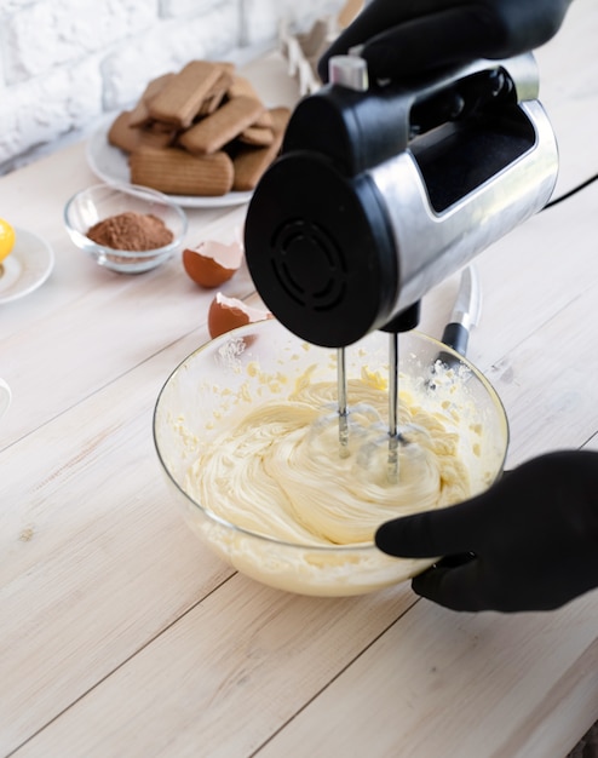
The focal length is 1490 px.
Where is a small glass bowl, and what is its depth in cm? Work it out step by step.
Pixel: (114, 206)
Edge pixels: (64, 212), (184, 236)
Span in the image = sqrt((184 - 64)^2 + (236 - 212)^2) = 122 px
Real span: about 10.4 cm
Depth = focal length * real span / span in the image = 1490 * 10.4 / 122 = 127.0 cm
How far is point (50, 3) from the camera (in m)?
1.36
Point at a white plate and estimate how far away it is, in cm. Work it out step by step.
Pixel: (120, 172)
Edge pixels: (86, 149), (248, 201)
Span in the image = sqrt((248 - 86)^2 + (201 - 149)^2) = 170 px
Real span: about 15.3 cm
Depth = focal length * real span / span in the image = 1490 * 15.3 / 170 = 134.1 cm
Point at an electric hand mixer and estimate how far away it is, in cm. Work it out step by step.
Pixel: (394, 199)
Edge pixels: (277, 315), (532, 57)
Span in the image = sqrt((532 - 277)^2 + (315 - 57)^2) = 363 px
Real span: about 20.0 cm
Depth = focal length * real span / span in the image = 1490 * 20.0 / 363 = 82.1 cm
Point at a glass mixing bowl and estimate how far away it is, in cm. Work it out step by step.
Pixel: (275, 378)
Edge pixels: (156, 448), (507, 429)
Span in the image = sqrt((507 - 156)^2 + (448 - 429)^2) = 352 px
Real span: about 23.7 cm
Depth = focal length * real span / span in the image = 1490 * 23.7 / 352 = 100.3 cm
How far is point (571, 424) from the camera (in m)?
1.07
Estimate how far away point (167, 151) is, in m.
1.30
